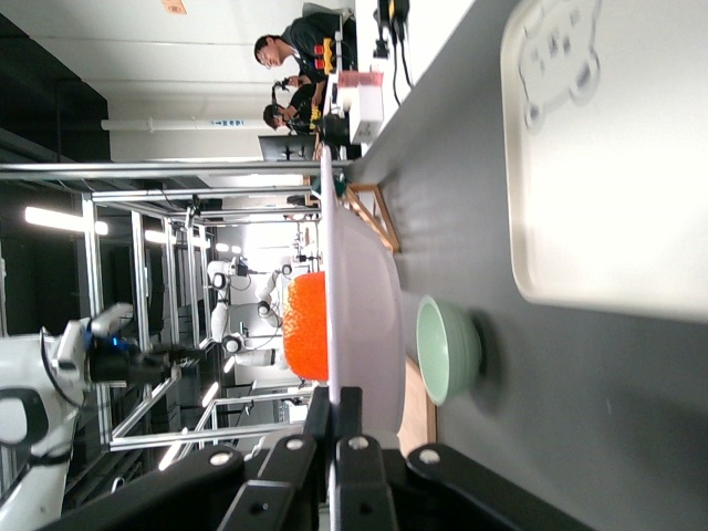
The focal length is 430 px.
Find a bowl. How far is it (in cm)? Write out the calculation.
Location: (448, 342)
Edge pixels: (444, 301), (454, 395)
Size in pixels = √((454 − 444)² + (395 − 301)²) = 95 px
Physical size ≈ 11.6 cm
Distance from the camera = focal length × physical size ÷ size in pixels = 430 × 11.6 ÷ 95 = 52.5 cm
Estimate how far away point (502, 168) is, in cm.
45.9
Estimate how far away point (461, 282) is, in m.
0.589
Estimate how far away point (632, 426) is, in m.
0.290
